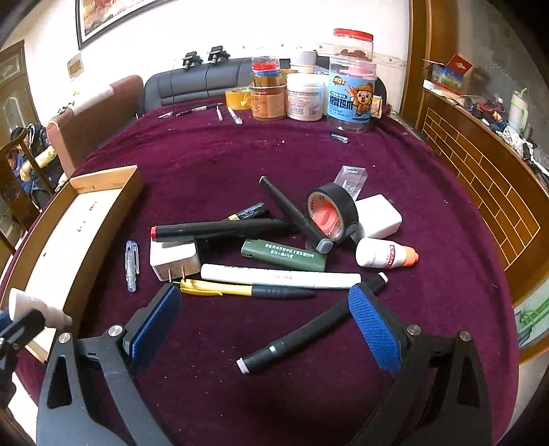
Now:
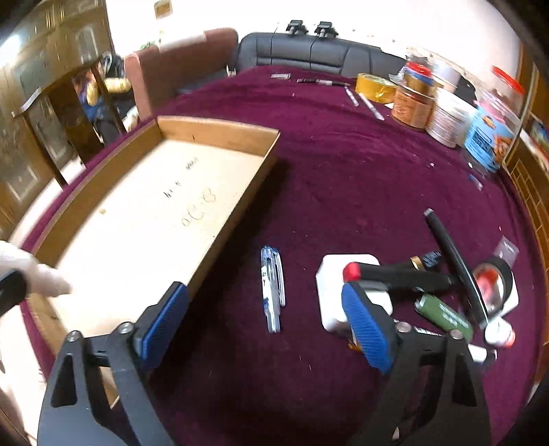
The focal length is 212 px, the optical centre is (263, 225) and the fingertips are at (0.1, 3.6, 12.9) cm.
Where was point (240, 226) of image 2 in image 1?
[119, 233]
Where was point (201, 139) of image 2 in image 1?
[98, 187]
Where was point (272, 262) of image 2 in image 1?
[132, 250]
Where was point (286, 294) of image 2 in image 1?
[140, 267]
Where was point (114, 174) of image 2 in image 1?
[46, 229]
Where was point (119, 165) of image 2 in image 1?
[48, 221]
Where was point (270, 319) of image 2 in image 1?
[130, 285]
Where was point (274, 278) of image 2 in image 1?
[132, 259]
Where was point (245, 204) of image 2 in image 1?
[119, 220]
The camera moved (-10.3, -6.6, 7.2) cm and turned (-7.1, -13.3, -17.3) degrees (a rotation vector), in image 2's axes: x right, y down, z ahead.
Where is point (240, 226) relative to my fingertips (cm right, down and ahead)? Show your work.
Same point in image 1: (119, 233)
Lens distortion: too large to triangulate
Depth by eye ≈ 19.0 cm
Right of the camera = (x − centre x) × depth / focal length = (240 − 263) × 19.0 / 212 = -2.1 cm
Down from the camera = (y − centre y) × depth / focal length = (226 − 225) × 19.0 / 212 = 0.1 cm
From the fingertips = (right, down, depth) − fingertips = (-2.1, 0.1, 19.0) − (0.1, 3.6, 12.9) = (-2.2, -3.5, 6.1) cm
Between the fingers? no
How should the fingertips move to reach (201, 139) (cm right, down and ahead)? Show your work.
Same point in image 1: (98, 187)
Lens distortion: too large to triangulate
Depth by eye ≈ 26.4 cm
Right of the camera ≈ -8.5 cm
Down from the camera ≈ -11.8 cm
From the fingertips = (right, down, depth) − fingertips = (-8.5, -11.8, 26.4) − (0.1, 3.6, 12.9) = (-8.6, -15.4, 13.5) cm
Between the fingers? no
